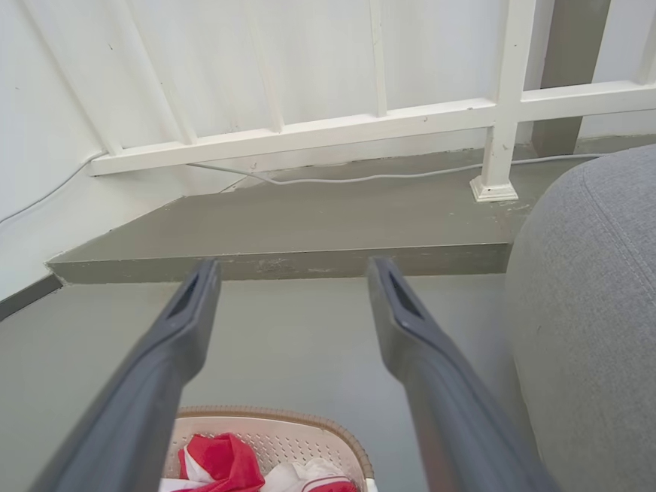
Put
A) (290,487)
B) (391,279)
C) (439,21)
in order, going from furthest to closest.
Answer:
(439,21) > (290,487) > (391,279)

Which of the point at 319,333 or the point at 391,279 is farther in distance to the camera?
the point at 319,333

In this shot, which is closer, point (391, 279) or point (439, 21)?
point (391, 279)

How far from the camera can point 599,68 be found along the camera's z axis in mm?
766

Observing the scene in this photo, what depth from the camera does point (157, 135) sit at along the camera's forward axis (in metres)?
0.843

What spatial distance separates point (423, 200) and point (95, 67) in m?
0.737

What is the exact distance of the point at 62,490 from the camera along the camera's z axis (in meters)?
0.048

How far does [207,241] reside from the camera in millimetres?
784

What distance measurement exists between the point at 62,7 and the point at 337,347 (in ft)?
2.655

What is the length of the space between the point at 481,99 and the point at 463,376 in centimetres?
69.3

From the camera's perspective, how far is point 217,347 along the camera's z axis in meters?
0.645

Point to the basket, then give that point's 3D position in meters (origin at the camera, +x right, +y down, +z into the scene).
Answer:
(280, 414), at (-0.051, 0.185, 0.403)

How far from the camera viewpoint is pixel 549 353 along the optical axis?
0.345 m

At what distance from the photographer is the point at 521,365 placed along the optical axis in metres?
0.418

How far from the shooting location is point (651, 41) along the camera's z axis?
1.890 ft

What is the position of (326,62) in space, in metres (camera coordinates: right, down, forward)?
(-0.002, -0.419, 0.832)

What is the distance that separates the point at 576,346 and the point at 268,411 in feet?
0.970

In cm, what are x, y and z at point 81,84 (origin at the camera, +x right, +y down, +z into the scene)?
(-49.7, -32.8, 67.4)
